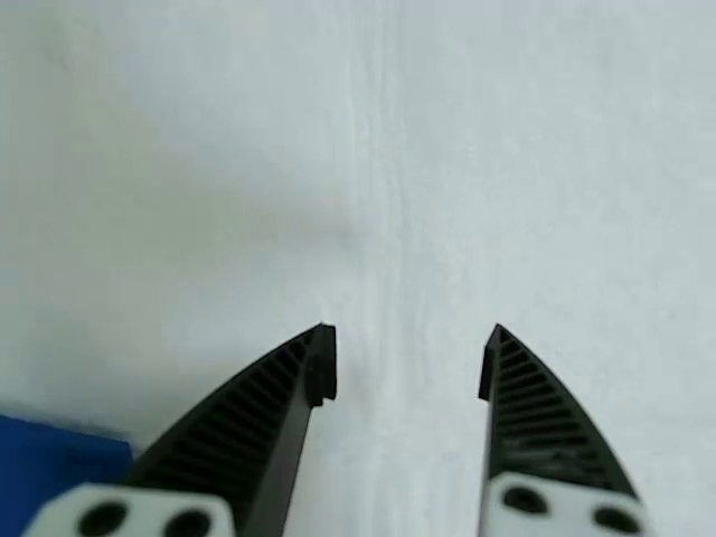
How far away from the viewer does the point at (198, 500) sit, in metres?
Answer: I'd estimate 0.074m.
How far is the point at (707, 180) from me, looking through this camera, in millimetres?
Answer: Approximately 160mm.
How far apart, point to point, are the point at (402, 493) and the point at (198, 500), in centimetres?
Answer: I get 13.4cm.
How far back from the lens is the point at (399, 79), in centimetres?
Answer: Approximately 16.4cm.
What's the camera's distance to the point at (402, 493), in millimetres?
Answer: Depth: 191mm.
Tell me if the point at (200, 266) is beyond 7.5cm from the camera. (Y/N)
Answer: Y.
